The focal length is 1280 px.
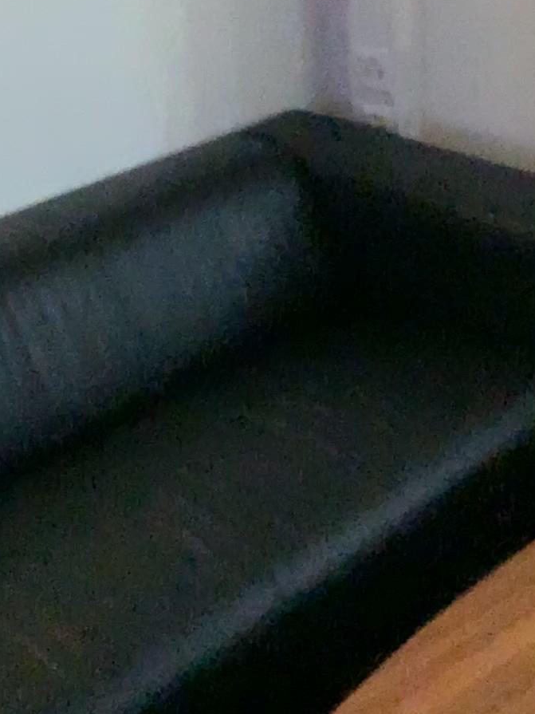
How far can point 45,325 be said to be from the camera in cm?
204

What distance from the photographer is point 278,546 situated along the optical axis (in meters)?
1.75

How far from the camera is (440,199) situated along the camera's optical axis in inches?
87.6

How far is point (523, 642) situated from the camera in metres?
1.58

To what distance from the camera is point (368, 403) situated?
2047mm

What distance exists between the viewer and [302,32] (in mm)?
2626

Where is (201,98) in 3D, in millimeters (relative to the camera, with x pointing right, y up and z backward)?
(-129, 503, -2472)

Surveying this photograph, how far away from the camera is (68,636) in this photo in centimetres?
161

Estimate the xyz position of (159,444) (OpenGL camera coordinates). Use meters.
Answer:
(-0.17, -0.14, -2.01)

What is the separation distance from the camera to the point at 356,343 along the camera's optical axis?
2.26 meters

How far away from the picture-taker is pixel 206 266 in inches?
88.0
